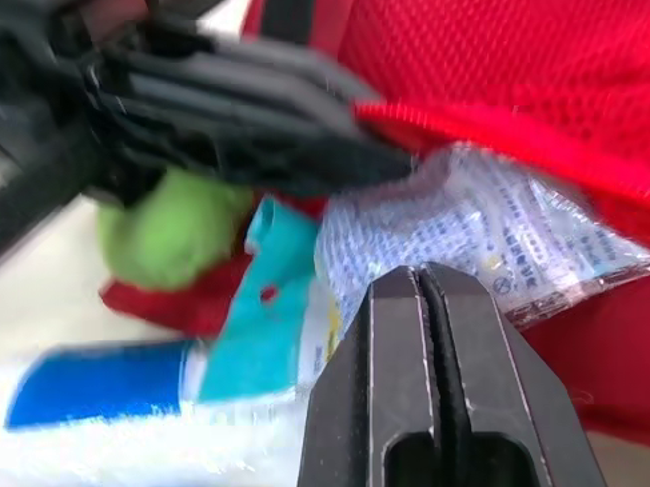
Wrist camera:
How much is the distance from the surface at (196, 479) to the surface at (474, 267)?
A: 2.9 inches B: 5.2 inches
A
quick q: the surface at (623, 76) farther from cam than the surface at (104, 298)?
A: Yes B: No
B
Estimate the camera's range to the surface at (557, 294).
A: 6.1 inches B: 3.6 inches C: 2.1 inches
B
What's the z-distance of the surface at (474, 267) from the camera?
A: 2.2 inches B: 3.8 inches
B
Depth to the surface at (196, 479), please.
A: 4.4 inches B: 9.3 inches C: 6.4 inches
A
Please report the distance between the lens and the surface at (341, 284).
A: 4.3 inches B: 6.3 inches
A
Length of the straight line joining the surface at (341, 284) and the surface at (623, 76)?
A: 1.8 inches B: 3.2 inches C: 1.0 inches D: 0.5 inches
B
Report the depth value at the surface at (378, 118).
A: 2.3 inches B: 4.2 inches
B
